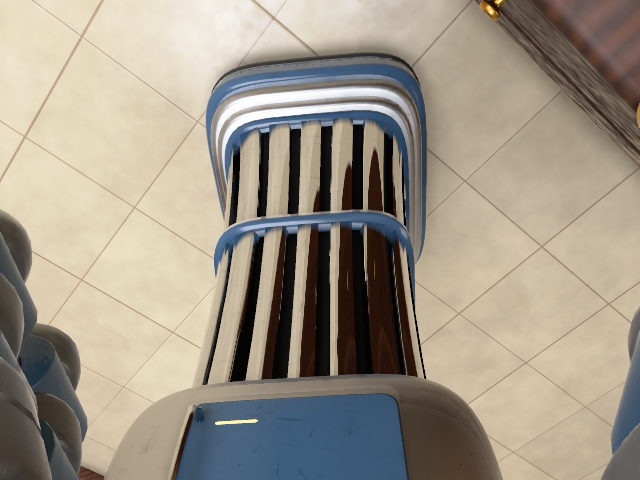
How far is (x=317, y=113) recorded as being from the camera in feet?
3.416

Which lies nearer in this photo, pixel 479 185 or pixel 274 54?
pixel 274 54

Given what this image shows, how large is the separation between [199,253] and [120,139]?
0.360 m

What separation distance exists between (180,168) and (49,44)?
387 mm

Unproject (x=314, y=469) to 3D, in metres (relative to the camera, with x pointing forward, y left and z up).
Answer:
(0.411, 0.004, -0.174)

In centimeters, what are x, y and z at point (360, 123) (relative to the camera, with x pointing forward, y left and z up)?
(103.7, -7.7, 22.3)

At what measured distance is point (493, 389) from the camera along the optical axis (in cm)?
173.3

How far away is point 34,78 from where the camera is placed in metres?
1.236

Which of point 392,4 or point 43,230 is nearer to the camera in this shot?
point 392,4

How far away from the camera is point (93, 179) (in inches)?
53.78

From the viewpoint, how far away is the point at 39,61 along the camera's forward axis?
1.216 meters

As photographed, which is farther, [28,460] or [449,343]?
[449,343]

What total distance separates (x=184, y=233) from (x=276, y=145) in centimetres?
56.4

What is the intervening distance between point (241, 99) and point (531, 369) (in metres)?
1.224

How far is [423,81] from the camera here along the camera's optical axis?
1.229 m

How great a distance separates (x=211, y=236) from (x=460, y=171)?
666 mm

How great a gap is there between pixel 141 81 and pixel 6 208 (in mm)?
526

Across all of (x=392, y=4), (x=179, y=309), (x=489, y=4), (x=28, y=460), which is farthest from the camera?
(x=179, y=309)

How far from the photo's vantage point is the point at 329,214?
79.5 cm

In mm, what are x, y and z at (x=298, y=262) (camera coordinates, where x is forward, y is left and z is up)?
(721, 29, -30)

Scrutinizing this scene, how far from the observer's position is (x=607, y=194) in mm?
1370

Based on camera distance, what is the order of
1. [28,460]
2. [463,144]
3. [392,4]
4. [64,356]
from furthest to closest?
[463,144], [392,4], [64,356], [28,460]

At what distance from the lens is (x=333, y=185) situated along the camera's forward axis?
86.6cm
